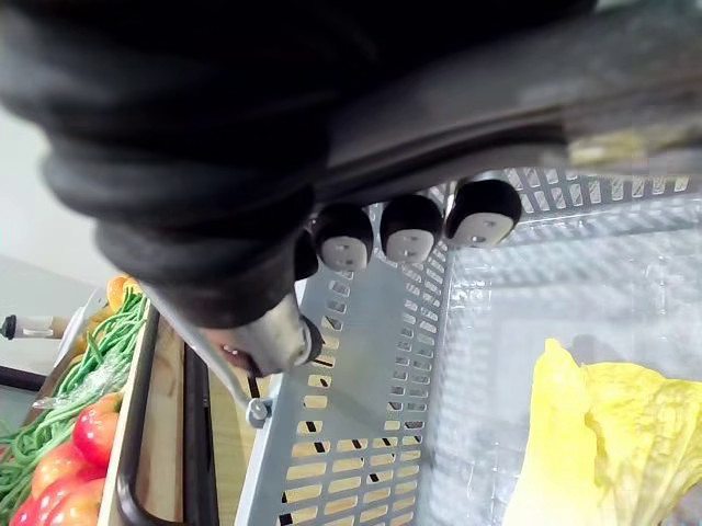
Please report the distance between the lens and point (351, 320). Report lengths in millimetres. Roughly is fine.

About 217mm.

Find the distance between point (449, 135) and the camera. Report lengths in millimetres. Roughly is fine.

The camera is 64mm from point (449, 135).

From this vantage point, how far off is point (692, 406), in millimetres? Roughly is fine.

It's roughly 153mm from the lens.

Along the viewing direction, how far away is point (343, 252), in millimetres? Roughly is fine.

Looks like 98mm.

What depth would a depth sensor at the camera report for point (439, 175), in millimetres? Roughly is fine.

Point (439, 175) sits about 76mm away.

